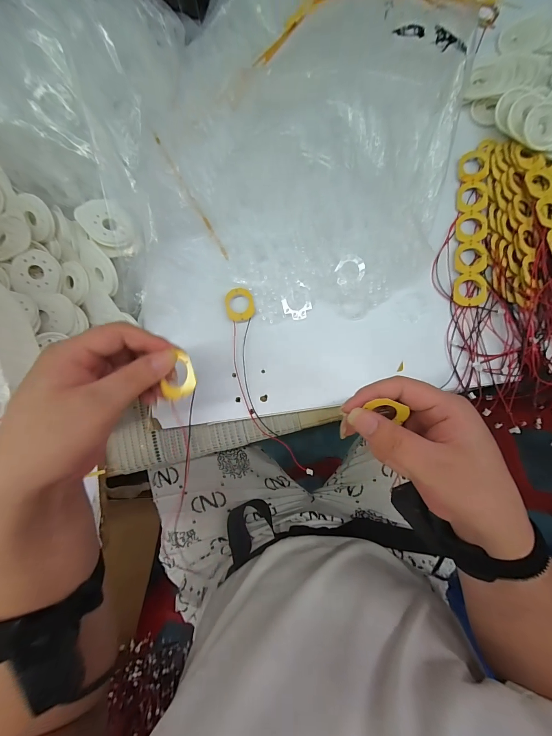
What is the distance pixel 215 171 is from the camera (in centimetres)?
33.9

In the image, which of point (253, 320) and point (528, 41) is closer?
point (253, 320)

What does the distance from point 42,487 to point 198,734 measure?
19.1 cm

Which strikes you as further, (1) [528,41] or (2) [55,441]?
(1) [528,41]

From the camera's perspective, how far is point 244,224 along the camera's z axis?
1.147 ft

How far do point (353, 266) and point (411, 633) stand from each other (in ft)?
1.200

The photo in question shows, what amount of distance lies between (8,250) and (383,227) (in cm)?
40.8

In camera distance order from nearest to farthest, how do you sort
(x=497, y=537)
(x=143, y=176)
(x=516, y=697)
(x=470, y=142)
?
(x=497, y=537), (x=516, y=697), (x=143, y=176), (x=470, y=142)

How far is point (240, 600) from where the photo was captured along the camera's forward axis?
12.63 inches

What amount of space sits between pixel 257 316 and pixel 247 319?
0.042ft

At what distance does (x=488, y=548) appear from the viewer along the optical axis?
0.723 feet

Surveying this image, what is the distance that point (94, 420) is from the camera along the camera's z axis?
0.197 meters

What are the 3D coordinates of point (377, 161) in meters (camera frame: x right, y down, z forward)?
(0.094, -0.192, 0.279)

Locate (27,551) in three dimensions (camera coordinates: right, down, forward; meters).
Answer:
(-0.165, 0.122, 0.199)

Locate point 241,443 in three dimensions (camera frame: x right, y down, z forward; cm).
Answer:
(-4.1, 8.9, 35.6)

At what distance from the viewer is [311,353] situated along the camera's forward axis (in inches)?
13.47

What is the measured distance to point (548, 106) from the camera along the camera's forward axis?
331 mm

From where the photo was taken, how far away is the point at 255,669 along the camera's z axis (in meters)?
0.236

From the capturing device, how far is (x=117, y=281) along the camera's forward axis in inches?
12.68

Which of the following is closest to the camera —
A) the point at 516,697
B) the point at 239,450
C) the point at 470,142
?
the point at 516,697

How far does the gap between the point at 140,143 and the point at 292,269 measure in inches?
8.01

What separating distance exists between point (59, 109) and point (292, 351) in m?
0.331

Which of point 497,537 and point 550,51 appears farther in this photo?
point 550,51
